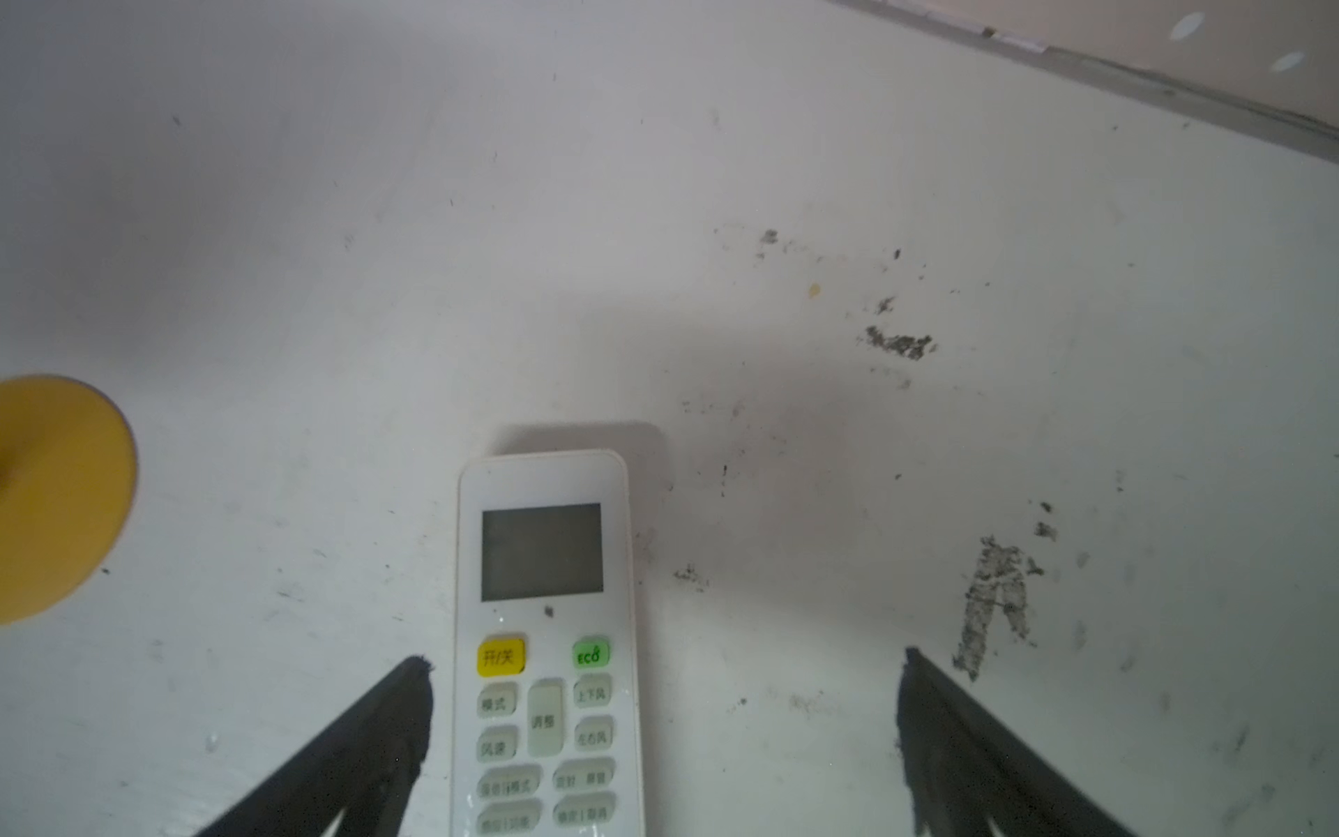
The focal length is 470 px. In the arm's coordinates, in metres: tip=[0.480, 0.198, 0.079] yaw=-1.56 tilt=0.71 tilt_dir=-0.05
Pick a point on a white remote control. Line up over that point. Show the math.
White remote control: pixel (546, 637)
Where the gripper would land: (652, 621)
Error right in the image ≈ -0.032 m
Error up in the image ≈ -0.002 m
Image right, in the arm's axes = (cos(yaw), sin(yaw)) = (cos(-1.56), sin(-1.56)) = (0.011, -1.000)
Image up, in the arm's axes = (-sin(yaw), cos(yaw)) = (1.000, 0.011)
Move = error right · image right + error up · image up = -0.032 · (0.011, -1.000) + (-0.002) · (1.000, 0.011) = (-0.002, 0.032) m
New position = tip + move = (0.480, 0.198) + (-0.002, 0.032) = (0.478, 0.230) m
Length of the move = √((-0.002)² + 0.032²) = 0.032 m
Lined up to begin with (within 0.02 m)? 0.032 ≥ 0.02, so no
